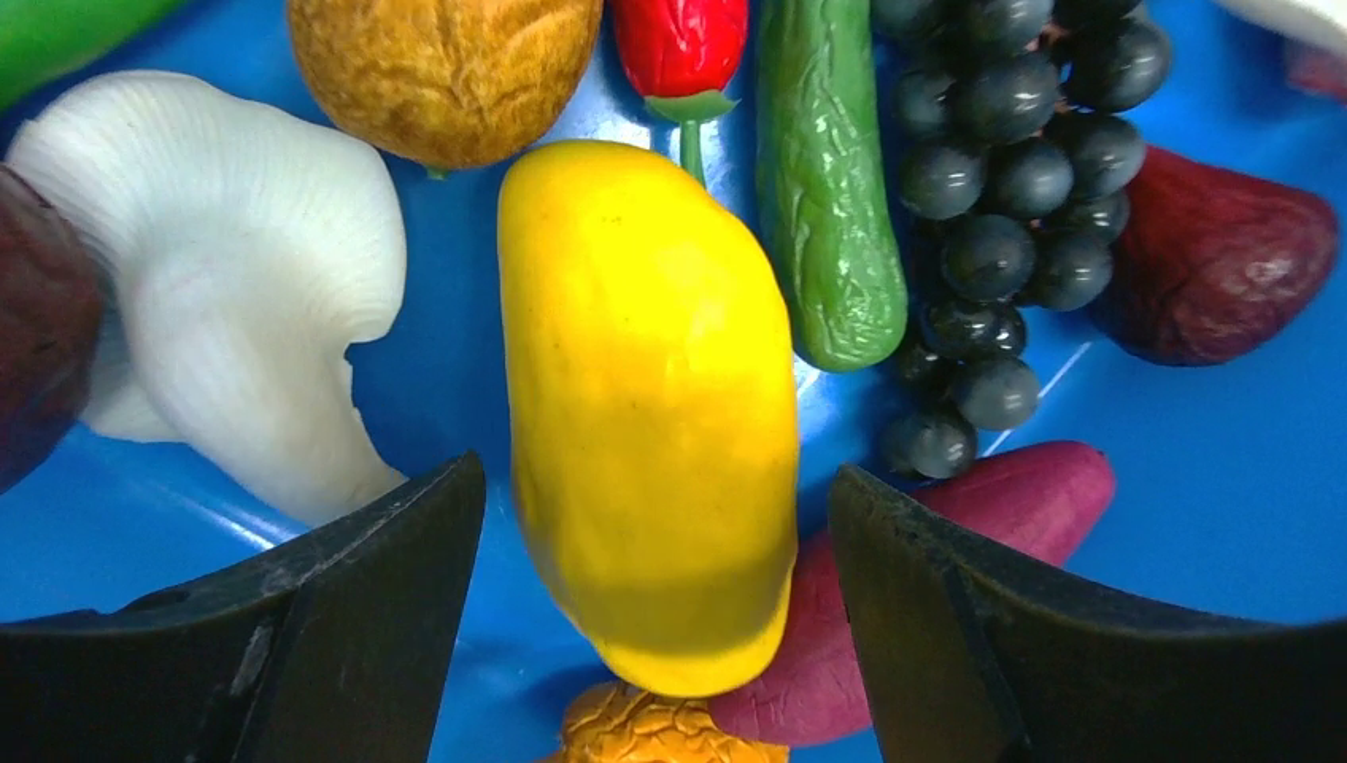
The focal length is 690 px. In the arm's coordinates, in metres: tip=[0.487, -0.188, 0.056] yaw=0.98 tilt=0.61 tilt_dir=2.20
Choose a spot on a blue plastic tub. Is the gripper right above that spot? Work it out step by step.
Blue plastic tub: at (1219, 539)
Where the gripper would land: (652, 474)
Gap right in the image ≈ 0.127 m
Gap up in the image ≈ -0.019 m
Image right, in the arm's axes = (cos(yaw), sin(yaw)) = (cos(0.98), sin(0.98)) = (0.557, 0.830)
Image up, in the arm's axes = (-sin(yaw), cos(yaw)) = (-0.830, 0.557)
Move = gap right × image right + gap up × image up = 0.127 × (0.557, 0.830) + (-0.019) × (-0.830, 0.557) = (0.087, 0.095) m
Target = tip + move = (0.487, -0.188) + (0.087, 0.095) = (0.574, -0.093) m
Distance to move = √(0.087² + 0.095²) = 0.129 m
Lined up (within 0.02 m)? 0.129 ≥ 0.02, so no
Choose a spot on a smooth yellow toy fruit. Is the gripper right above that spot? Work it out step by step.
Smooth yellow toy fruit: at (642, 309)
Where the gripper would land: (652, 474)
Gap right in the image ≈ -0.006 m
Gap up in the image ≈ 0.039 m
Image right, in the arm's axes = (cos(yaw), sin(yaw)) = (cos(0.98), sin(0.98)) = (0.557, 0.830)
Image up, in the arm's axes = (-sin(yaw), cos(yaw)) = (-0.830, 0.557)
Move = gap right × image right + gap up × image up = -0.006 × (0.557, 0.830) + 0.039 × (-0.830, 0.557) = (-0.036, 0.017) m
Target = tip + move = (0.487, -0.188) + (-0.036, 0.017) = (0.451, -0.171) m
Distance to move = √((-0.036)² + 0.017²) = 0.040 m
Lined up (within 0.02 m)? 0.040 ≥ 0.02, so no
